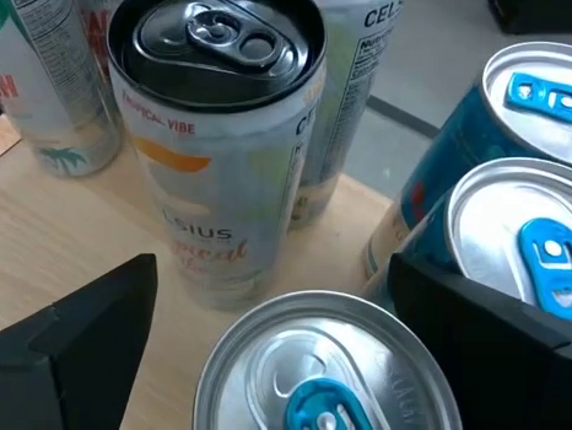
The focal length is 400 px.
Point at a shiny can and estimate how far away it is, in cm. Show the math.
Pixel: (318, 345)
Endpoints: (208, 360), (433, 360)
Size in the image = 433 - 208 = 225 px
Real size ≈ 4.5 cm
Depth = focal length · real size / size in the image = 400 · 4.5 / 225 = 8.0 cm
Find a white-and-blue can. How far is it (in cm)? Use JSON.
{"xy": [548, 108], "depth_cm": 11.6}
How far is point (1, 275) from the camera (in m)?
0.23
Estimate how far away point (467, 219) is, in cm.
9.9
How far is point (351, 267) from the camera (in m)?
0.23
